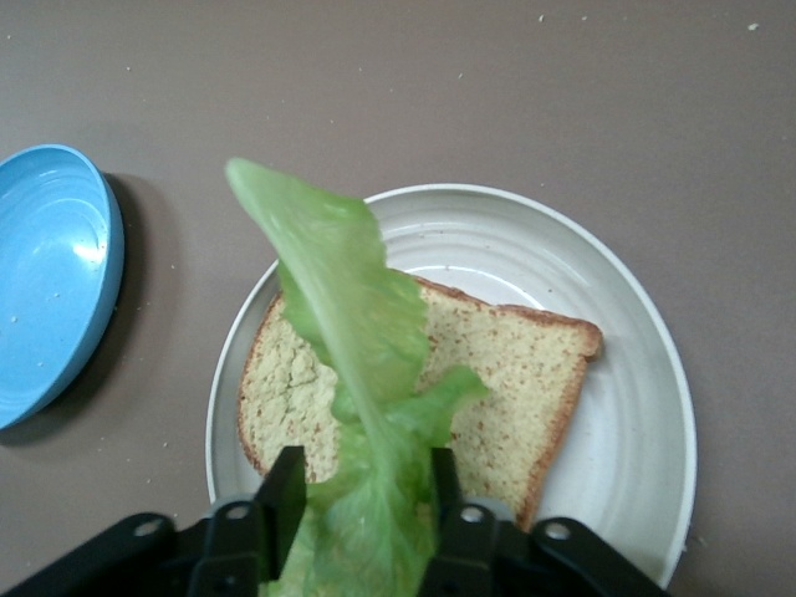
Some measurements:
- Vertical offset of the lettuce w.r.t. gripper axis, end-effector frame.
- Down by 0.5 centimeters.
